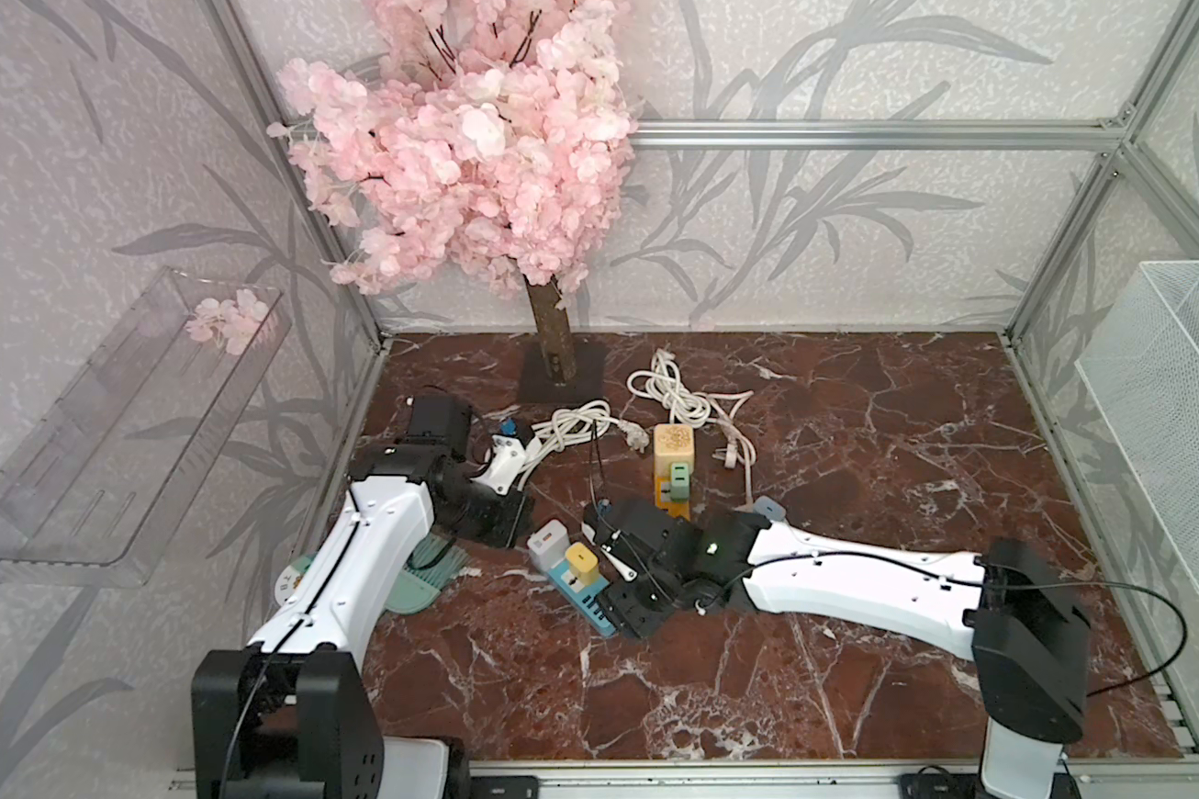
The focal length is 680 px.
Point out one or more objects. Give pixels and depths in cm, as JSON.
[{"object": "beige cube charger plug", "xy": [674, 442], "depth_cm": 97.1}]
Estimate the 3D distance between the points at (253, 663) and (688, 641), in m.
0.559
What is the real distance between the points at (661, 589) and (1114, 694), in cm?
63.1
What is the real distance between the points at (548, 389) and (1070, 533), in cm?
82.6
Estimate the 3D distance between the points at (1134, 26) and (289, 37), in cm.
108.7
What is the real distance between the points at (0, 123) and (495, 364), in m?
0.689
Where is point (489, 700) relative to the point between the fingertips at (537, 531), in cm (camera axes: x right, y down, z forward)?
-5.8, 20.7, -0.8
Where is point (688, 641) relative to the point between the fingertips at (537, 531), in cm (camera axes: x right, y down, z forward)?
18.9, 15.1, 3.6
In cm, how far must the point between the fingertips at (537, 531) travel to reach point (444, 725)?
25.4
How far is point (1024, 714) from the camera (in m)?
0.475
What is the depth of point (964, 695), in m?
0.837
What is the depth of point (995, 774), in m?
0.619
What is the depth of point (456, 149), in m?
0.629
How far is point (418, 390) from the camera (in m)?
1.146
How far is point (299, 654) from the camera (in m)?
0.432
